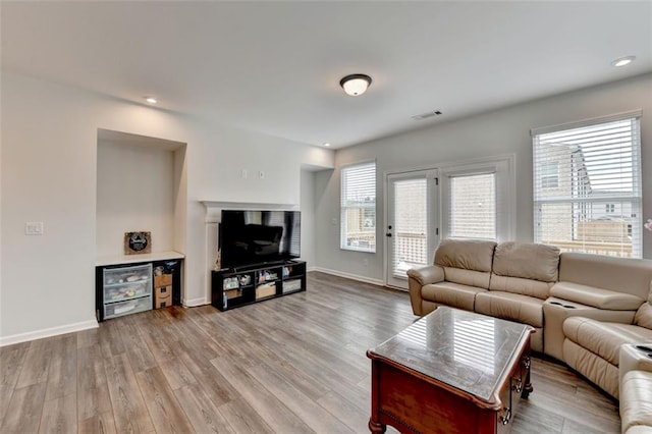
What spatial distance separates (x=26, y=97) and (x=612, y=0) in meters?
5.05

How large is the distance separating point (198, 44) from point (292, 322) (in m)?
2.97

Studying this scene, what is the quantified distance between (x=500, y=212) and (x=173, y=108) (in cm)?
454

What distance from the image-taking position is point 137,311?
365 centimetres

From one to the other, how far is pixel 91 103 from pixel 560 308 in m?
5.20

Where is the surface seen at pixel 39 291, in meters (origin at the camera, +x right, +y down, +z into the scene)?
(-3.00, 0.78, 2.91)

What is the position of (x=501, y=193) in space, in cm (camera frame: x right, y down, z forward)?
(235, -32, 372)

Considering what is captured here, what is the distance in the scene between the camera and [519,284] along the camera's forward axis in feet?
10.1

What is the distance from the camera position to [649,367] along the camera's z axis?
154 centimetres

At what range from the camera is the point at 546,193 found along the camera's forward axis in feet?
11.1

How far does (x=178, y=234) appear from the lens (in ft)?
13.6

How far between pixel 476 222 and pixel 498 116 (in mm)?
1460

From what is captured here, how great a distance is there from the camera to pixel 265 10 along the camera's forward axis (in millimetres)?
1934

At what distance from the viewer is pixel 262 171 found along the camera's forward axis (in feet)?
15.4

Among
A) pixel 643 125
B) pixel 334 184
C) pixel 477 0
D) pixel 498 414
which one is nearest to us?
pixel 498 414

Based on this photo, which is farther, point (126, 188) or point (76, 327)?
point (126, 188)

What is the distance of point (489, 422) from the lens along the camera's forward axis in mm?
1182

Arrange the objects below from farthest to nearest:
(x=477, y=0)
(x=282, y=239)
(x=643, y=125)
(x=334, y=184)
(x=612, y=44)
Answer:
(x=334, y=184) > (x=282, y=239) > (x=643, y=125) > (x=612, y=44) > (x=477, y=0)

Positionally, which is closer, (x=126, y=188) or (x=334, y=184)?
(x=126, y=188)

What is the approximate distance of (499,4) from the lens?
1876 mm

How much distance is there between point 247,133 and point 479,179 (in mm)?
3598

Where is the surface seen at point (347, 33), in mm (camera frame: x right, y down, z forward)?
(171, -1432, 2168)

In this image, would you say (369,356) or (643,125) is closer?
(369,356)
